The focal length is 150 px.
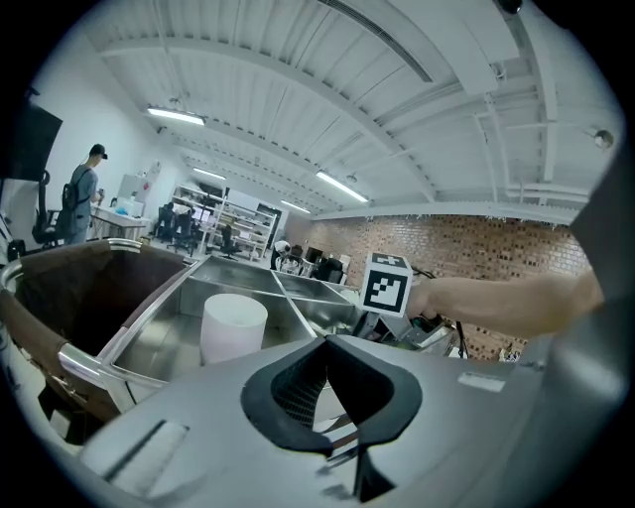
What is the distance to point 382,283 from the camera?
197mm

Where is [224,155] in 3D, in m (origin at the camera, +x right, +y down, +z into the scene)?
(-2.216, -2.347, 2.804)

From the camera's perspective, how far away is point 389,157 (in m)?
1.583

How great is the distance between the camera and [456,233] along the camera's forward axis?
167.9cm

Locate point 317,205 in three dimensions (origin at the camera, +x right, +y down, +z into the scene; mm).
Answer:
(-48, -1310, 3902)

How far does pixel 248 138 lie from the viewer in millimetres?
2075

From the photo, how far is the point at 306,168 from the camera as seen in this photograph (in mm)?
2595

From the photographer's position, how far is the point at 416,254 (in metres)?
2.158

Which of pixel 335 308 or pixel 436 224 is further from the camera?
pixel 436 224

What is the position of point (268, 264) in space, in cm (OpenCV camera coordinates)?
(-142.2, 27.9, 409.2)

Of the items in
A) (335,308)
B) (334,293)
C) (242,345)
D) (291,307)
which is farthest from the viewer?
(334,293)

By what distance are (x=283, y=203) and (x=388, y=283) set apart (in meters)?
4.084

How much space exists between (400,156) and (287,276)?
204.4 centimetres

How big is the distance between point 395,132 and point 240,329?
2.153 meters

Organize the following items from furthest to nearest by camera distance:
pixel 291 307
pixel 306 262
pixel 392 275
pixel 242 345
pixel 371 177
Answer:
pixel 306 262 > pixel 371 177 > pixel 291 307 > pixel 392 275 > pixel 242 345

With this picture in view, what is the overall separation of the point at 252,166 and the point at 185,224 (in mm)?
2160

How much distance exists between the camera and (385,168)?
6.618 ft

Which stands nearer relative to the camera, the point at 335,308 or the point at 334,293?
the point at 335,308

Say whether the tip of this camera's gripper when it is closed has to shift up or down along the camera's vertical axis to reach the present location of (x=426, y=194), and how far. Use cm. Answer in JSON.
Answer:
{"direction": "up", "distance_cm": 99.1}

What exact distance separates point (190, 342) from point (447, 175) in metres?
2.742

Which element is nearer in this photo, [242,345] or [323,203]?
[242,345]

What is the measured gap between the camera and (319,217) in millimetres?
4204

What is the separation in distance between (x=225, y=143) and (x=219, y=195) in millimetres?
1425

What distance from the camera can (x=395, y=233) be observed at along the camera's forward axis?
258.4cm

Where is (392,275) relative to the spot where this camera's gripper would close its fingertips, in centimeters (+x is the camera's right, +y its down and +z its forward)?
(9.3, -2.5, 8.3)

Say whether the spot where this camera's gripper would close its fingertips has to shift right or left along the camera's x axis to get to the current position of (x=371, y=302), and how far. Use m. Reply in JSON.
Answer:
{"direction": "right", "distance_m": 0.067}

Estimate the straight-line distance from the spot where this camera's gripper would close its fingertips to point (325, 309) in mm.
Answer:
257
